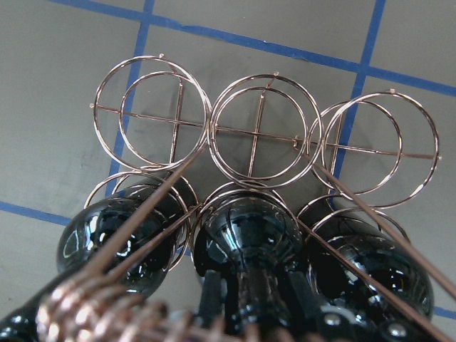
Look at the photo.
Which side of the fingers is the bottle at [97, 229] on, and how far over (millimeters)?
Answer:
Looks like 94 millimeters left.
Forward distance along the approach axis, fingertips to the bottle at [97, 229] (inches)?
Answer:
Around 1.9 inches forward.
